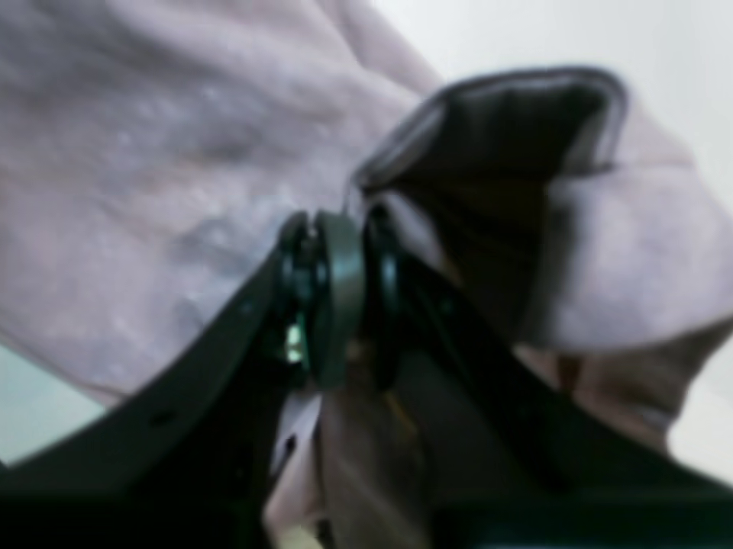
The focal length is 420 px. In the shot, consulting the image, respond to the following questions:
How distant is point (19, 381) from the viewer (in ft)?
0.52

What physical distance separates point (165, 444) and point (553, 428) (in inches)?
1.99

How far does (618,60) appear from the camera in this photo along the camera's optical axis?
16.4 cm

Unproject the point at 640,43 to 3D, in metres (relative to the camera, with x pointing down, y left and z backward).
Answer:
(-0.089, -0.105, -0.163)

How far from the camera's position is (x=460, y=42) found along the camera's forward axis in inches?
5.90

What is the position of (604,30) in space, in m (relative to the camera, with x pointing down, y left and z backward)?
(-0.091, -0.089, -0.159)

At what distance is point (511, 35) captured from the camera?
0.500 feet

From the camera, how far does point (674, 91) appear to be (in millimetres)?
172

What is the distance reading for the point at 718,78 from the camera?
17.6 cm

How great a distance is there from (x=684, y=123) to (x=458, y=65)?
10.3cm

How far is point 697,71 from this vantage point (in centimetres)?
17.2

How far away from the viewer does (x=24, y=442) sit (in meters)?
0.16

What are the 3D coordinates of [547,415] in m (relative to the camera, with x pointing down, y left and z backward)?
(0.020, -0.025, -0.059)

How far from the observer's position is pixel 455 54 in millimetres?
151
